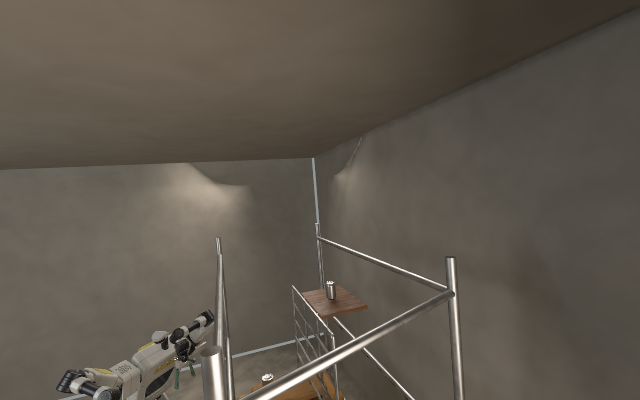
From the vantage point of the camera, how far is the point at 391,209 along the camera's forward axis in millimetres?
2462

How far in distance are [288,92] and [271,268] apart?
3551 mm

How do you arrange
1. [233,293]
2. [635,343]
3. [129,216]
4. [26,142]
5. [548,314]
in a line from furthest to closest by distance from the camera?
1. [233,293]
2. [129,216]
3. [26,142]
4. [548,314]
5. [635,343]

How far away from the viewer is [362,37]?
1010 mm

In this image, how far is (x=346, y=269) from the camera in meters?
3.50

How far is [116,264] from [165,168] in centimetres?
145.7

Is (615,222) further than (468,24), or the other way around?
(615,222)

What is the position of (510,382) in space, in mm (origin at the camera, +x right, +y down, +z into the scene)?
(1025, 982, 1531)

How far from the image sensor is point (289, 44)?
1.02m

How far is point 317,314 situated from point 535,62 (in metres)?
1.72

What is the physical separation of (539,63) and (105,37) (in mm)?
1691

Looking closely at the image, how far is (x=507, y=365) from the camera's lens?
153.9 centimetres

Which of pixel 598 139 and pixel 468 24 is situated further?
pixel 598 139

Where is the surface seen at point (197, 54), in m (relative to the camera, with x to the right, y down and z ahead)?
(-0.447, -0.531, 1.037)

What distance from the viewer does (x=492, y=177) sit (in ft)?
5.01

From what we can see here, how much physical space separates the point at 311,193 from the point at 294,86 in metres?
3.40

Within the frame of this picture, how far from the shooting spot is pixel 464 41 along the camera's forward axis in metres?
1.10

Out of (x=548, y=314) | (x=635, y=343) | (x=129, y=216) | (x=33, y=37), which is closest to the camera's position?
(x=33, y=37)

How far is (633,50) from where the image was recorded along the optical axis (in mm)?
981

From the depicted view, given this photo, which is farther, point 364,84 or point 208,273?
point 208,273

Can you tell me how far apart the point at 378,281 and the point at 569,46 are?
2.20 meters

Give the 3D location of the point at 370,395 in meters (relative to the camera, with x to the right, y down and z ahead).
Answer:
(0.562, 2.177, 3.167)

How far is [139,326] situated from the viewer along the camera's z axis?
3.97 m
